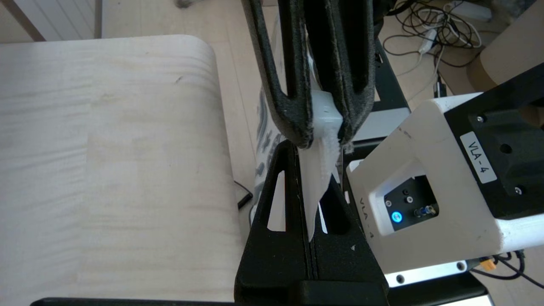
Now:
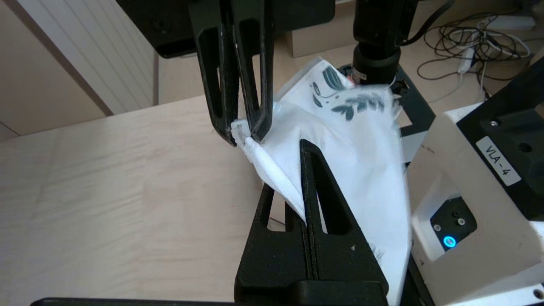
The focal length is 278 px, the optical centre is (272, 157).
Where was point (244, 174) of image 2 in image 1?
[212, 136]
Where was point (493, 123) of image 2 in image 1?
[479, 118]
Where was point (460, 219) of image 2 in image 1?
[409, 197]
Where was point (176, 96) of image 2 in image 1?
[124, 27]
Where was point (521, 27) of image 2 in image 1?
[479, 17]
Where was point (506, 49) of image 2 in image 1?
[463, 37]
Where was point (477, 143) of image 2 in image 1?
[461, 136]
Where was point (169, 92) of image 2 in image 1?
[115, 19]
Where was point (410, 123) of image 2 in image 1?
[378, 99]
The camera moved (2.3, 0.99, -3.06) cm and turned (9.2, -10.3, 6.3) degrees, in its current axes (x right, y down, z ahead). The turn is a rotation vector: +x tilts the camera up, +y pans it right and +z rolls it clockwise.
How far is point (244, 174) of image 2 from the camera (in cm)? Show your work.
In image 1: (212, 136)
Lens distortion: small
With the camera's turn undone = (212, 136) rotated by (-9.2, 10.3, -6.3) degrees = (263, 185)
Parallax in x = 263 - 244 = 19 px
Pixels from centre = 263 - 272 = -9 px
Depth = (focal length · move right - pixels from centre · move ahead) / parallax = (278 · 2.3 - (-9) · (-3.06)) / 19 = (639.4 - 27.54) / 19 = 611.86 / 19 = 32.2 cm
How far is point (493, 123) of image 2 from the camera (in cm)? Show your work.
In image 1: (479, 118)
Lens distortion: small
With the camera's turn undone = (479, 118) rotated by (-9.2, 10.3, -6.3) degrees = (560, 131)
Parallax in x = 560 - 493 = 67 px
Pixels from centre = 560 - 272 = 288 px
Depth = (focal length · move right - pixels from centre · move ahead) / parallax = (278 · 2.3 - 288 · (-3.06)) / 67 = (639.4 - (-881.28)) / 67 = 1520.68 / 67 = 22.7 cm
